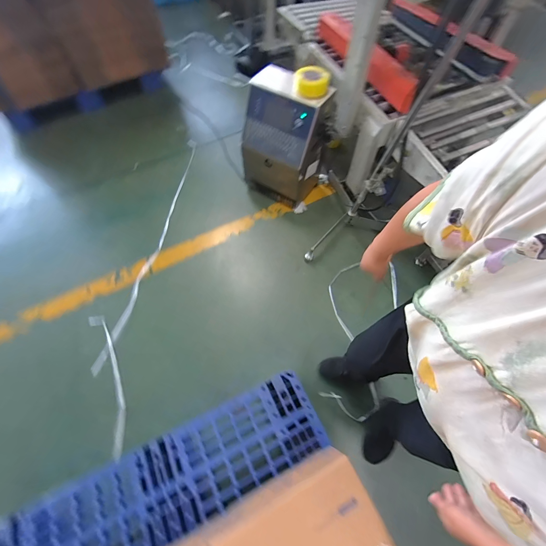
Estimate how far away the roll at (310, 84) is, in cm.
117.3
